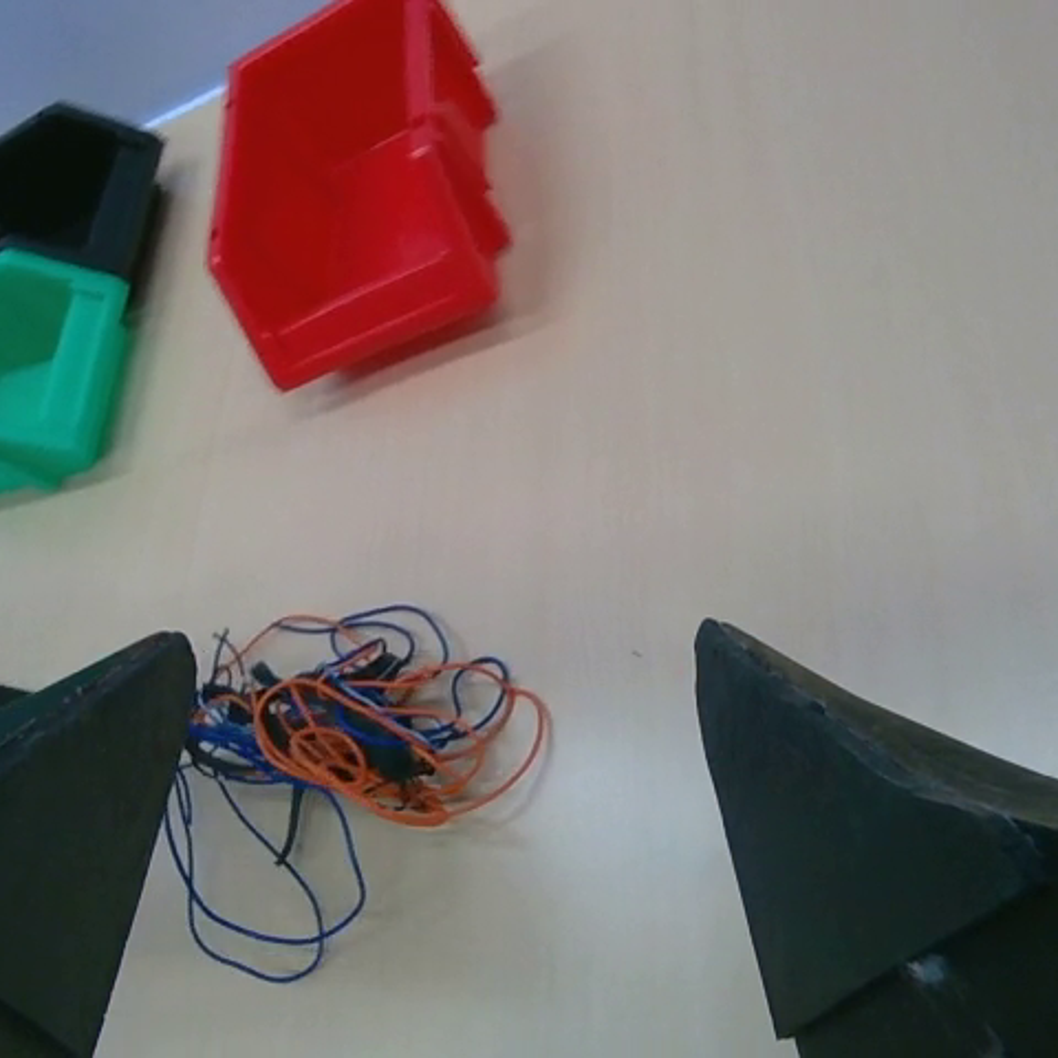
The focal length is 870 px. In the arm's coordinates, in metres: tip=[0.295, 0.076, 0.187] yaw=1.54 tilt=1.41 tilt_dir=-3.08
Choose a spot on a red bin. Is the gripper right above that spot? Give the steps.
Red bin: at (358, 236)
Where the gripper would land: (715, 814)
Offset right in the image ≈ -0.140 m
Offset up in the image ≈ 0.313 m
Image right, in the arm's axes = (cos(yaw), sin(yaw)) = (cos(1.54), sin(1.54)) = (0.031, 1.000)
Image up, in the arm's axes = (-sin(yaw), cos(yaw)) = (-1.000, 0.031)
Move = offset right × image right + offset up × image up = -0.140 × (0.031, 1.000) + 0.313 × (-1.000, 0.031) = (-0.317, -0.130) m
Target = tip + move = (0.295, 0.076) + (-0.317, -0.130) = (-0.022, -0.054) m
Length of the move = √((-0.317)² + (-0.130)²) = 0.343 m
Lined up (within 0.02 m)? 0.343 ≥ 0.02, so no
